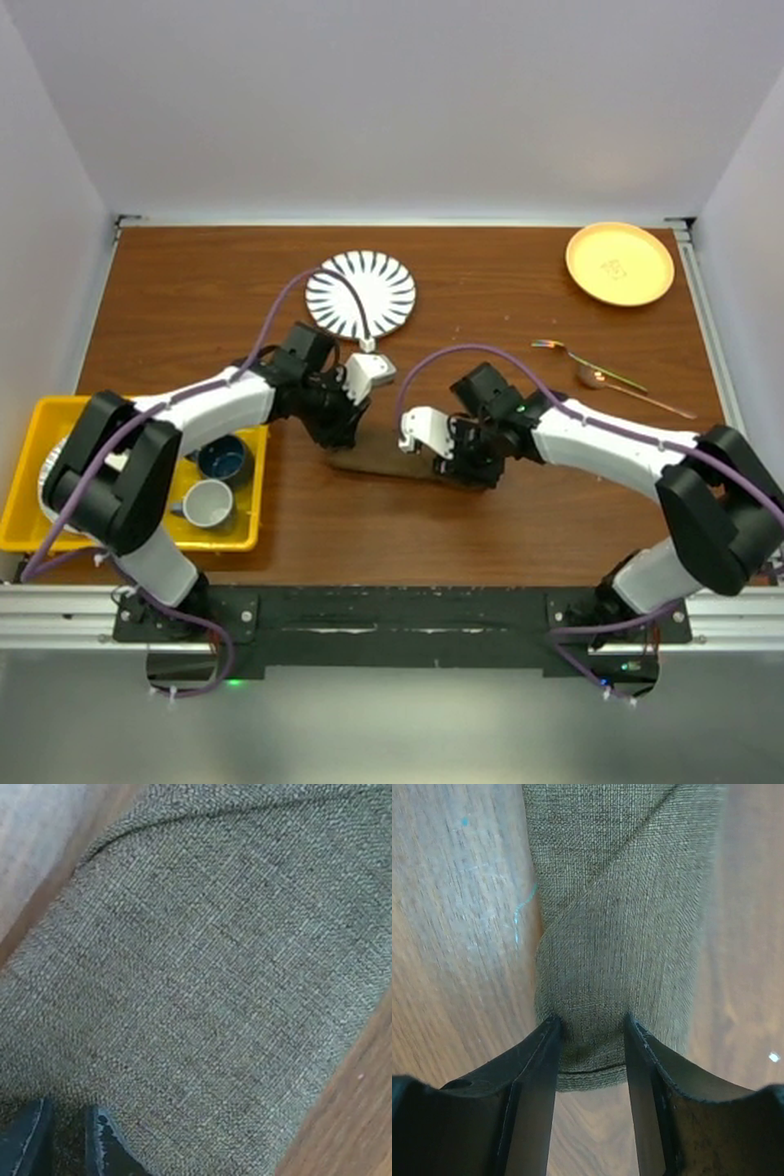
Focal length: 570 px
Prompt: Say whether the napkin at [234, 959] is located less than 29cm from the camera that shot this. Return JSON.
Response: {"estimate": true}

Prompt: How far is the surface at [0, 901] from where the picture was taken, in centimeters? Return JSON.
Response: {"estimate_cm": 13.7}

Prompt: What's the distance from my viewpoint to the surface at [197, 1095], in centimeters? Return JSON.
Response: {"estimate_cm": 15.6}

Prompt: how far the surface at [0, 901] from the surface at [177, 819]
Report lengths in centimeters. Return JSON.
Response: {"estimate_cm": 4.9}

